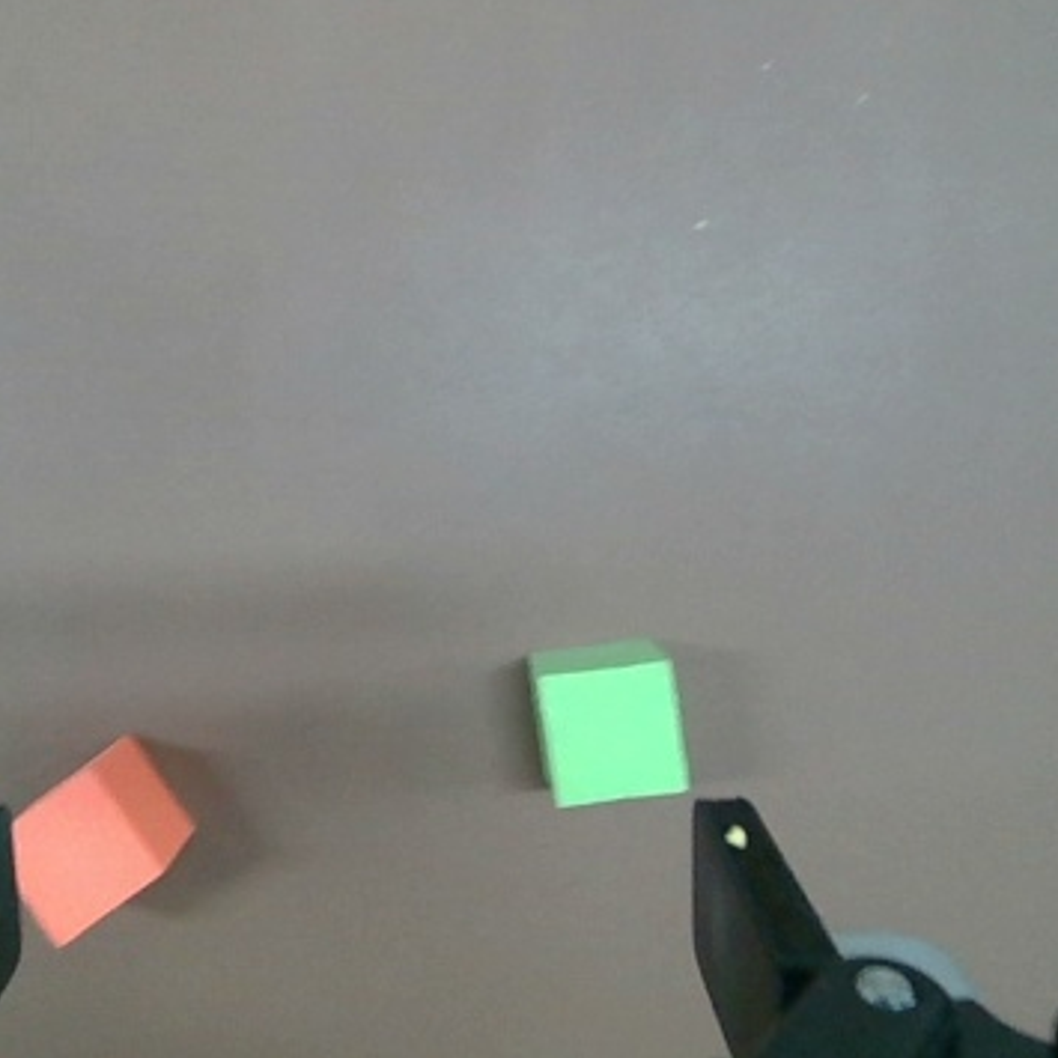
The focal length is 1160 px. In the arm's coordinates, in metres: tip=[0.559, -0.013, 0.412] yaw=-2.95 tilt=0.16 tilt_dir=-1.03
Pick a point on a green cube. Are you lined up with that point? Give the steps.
Green cube: pixel (600, 698)
Going straight down, the gripper lands at: (452, 546)
Offset right in the picture: about 0.067 m
Offset up in the picture: about -0.064 m
Picture right, in the arm's axes = (cos(yaw), sin(yaw)) = (cos(-2.95), sin(-2.95)) = (-0.982, -0.190)
Picture up, in the arm's axes = (-sin(yaw), cos(yaw)) = (0.190, -0.982)
Move = offset right * picture right + offset up * picture up = 0.067 * (-0.982, -0.190) + (-0.064) * (0.190, -0.982) = (-0.078, 0.050) m
New position = tip + move = (0.559, -0.013) + (-0.078, 0.050) = (0.481, 0.037) m
Length of the move = sqrt((-0.078)^2 + 0.050^2) = 0.093 m
Lined up (within 0.02 m)? 0.093 >= 0.02, so no
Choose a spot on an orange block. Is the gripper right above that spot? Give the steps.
Orange block: pixel (111, 827)
Going straight down, the gripper lands at: (452, 546)
Offset right in the picture: about -0.157 m
Offset up in the picture: about -0.120 m
Picture right, in the arm's axes = (cos(yaw), sin(yaw)) = (cos(-2.95), sin(-2.95)) = (-0.982, -0.190)
Picture up, in the arm's axes = (-sin(yaw), cos(yaw)) = (0.190, -0.982)
Move = offset right * picture right + offset up * picture up = -0.157 * (-0.982, -0.190) + (-0.120) * (0.190, -0.982) = (0.131, 0.148) m
New position = tip + move = (0.559, -0.013) + (0.131, 0.148) = (0.690, 0.135) m
Length of the move = sqrt(0.131^2 + 0.148^2) = 0.198 m
Lined up (within 0.02 m)? 0.198 >= 0.02, so no
